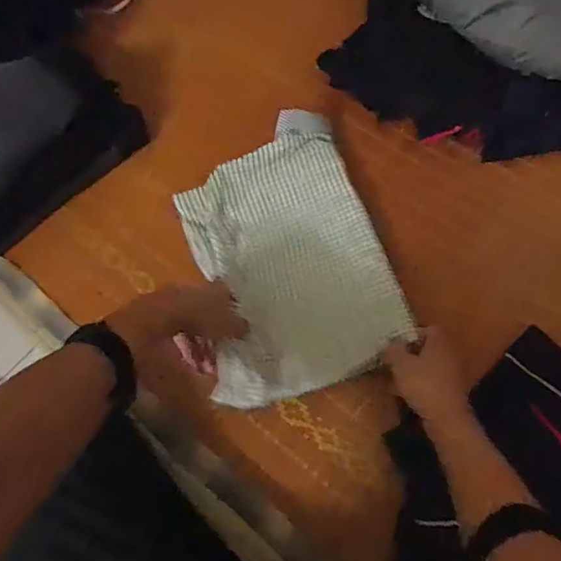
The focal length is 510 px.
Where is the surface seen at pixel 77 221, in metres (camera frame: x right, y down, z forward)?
(-0.294, -0.086, 0.745)

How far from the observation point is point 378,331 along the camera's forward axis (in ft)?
2.060

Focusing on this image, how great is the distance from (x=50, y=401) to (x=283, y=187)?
42.6 centimetres

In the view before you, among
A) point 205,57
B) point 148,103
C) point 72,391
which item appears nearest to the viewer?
point 72,391

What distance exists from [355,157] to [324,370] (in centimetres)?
31.9

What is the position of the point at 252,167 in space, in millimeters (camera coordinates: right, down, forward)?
(-39, -159, 716)

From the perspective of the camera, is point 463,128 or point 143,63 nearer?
point 463,128

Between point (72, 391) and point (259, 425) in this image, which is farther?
point (259, 425)

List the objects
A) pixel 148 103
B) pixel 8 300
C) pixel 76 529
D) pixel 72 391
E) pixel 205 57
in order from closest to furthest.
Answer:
1. pixel 72 391
2. pixel 76 529
3. pixel 8 300
4. pixel 148 103
5. pixel 205 57

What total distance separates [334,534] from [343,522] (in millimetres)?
16

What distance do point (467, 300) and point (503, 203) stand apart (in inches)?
5.63

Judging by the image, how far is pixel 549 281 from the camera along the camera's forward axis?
66.0 centimetres

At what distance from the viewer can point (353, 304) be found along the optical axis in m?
0.653

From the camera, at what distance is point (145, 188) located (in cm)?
78.5

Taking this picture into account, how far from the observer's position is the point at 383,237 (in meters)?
0.732

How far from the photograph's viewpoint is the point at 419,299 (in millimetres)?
718

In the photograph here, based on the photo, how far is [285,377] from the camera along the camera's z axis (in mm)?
624

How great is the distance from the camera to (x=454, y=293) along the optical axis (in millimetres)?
703

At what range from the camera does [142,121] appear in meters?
0.791

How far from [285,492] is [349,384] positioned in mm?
146

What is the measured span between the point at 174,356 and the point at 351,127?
415 millimetres

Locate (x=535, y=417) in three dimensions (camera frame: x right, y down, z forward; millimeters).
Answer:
(285, 153, 575)

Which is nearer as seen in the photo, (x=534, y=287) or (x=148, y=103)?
(x=534, y=287)
